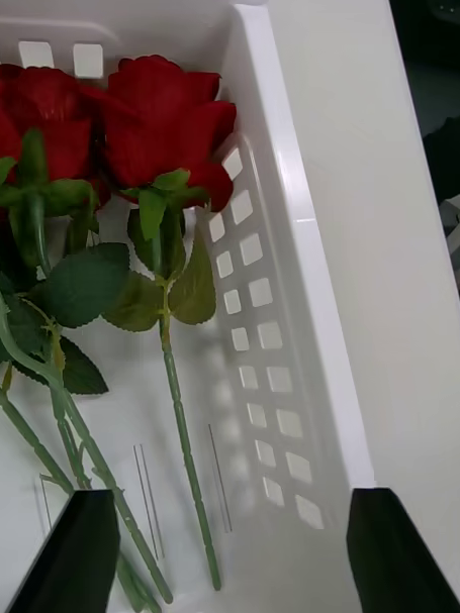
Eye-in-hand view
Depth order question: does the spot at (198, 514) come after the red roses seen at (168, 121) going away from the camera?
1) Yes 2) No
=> 1
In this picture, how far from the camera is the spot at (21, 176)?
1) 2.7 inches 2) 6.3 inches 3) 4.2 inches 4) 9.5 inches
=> 2
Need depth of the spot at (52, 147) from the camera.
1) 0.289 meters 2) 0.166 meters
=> 2
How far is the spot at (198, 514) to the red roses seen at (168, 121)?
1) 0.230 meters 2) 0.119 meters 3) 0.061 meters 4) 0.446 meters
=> 1
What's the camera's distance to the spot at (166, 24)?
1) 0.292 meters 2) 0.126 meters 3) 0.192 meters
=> 3
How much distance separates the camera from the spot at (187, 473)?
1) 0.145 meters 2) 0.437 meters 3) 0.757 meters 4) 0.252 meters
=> 4
